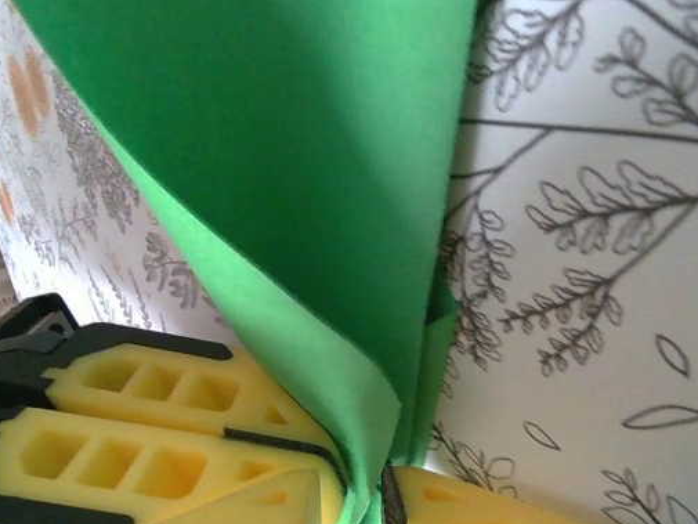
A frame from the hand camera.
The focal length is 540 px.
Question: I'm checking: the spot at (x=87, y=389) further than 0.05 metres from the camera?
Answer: yep

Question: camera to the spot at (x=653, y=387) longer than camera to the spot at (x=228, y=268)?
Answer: nope

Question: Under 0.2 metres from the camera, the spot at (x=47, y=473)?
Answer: yep

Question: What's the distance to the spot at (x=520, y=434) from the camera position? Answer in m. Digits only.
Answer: 0.078

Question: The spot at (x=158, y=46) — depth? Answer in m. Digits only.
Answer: 0.092

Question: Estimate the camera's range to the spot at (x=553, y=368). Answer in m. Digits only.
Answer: 0.071

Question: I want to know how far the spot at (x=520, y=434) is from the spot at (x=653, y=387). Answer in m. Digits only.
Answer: 0.023

